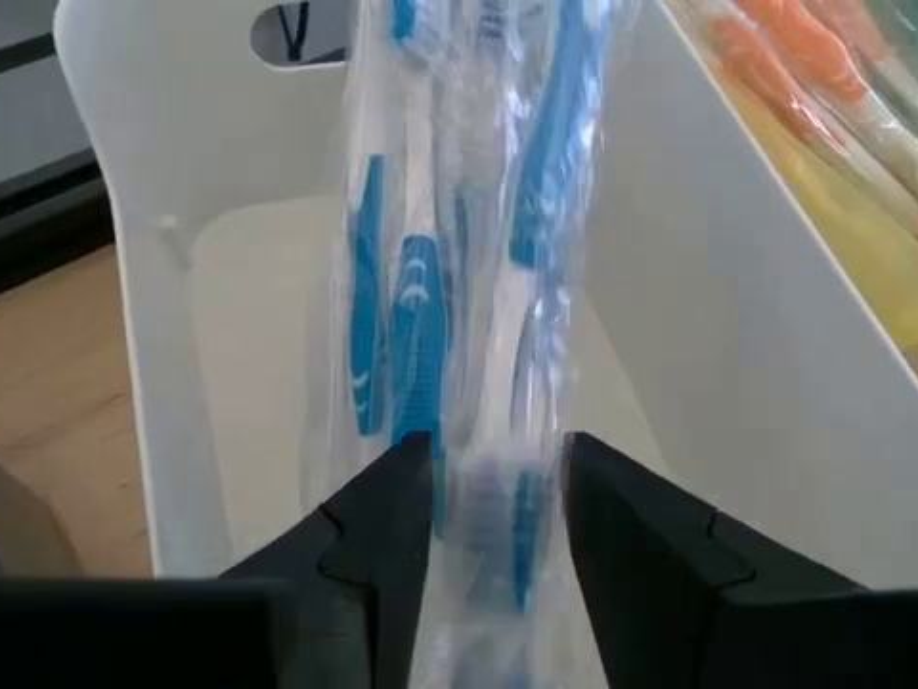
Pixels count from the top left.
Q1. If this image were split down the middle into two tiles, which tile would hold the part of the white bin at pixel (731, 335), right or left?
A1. right

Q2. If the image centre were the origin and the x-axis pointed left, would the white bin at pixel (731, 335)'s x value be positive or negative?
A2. negative

